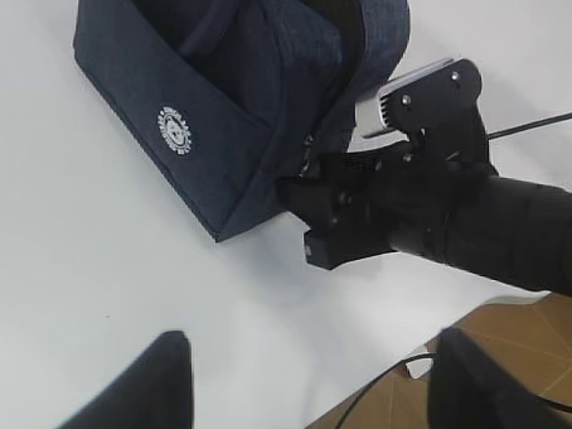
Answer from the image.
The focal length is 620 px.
The bag near column 232, row 44: does the gripper go up or down in its camera picture to point straight at it?
Options: down | up
up

If the end effector travels 64 cm straight along where it's pointed, does it stop short of the bag near column 232, row 44?
Options: Yes | No
No

sideways move needed to align with the bag near column 232, row 44?
Options: 4.4 cm to the right | 4.4 cm to the left
4.4 cm to the left

